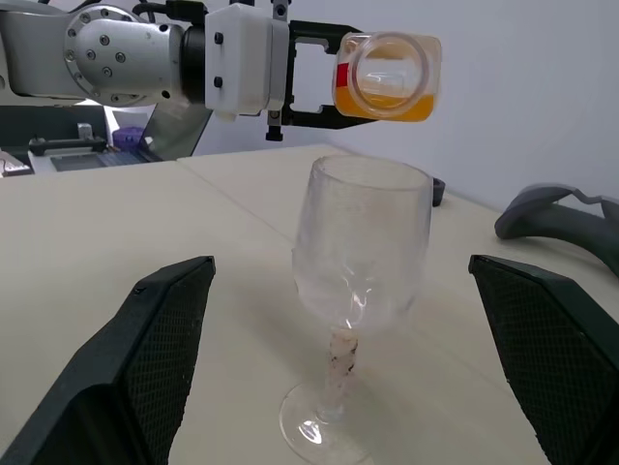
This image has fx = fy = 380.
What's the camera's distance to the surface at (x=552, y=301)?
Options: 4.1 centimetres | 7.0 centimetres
7.0 centimetres
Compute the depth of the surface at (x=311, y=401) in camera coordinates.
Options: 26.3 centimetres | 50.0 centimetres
26.3 centimetres
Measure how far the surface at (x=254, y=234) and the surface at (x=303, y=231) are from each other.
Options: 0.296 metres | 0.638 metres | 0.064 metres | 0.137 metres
0.296 metres
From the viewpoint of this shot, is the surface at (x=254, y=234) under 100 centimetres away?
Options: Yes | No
Yes
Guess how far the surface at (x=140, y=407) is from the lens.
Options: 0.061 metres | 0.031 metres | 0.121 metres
0.061 metres
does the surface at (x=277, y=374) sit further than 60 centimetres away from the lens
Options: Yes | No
No
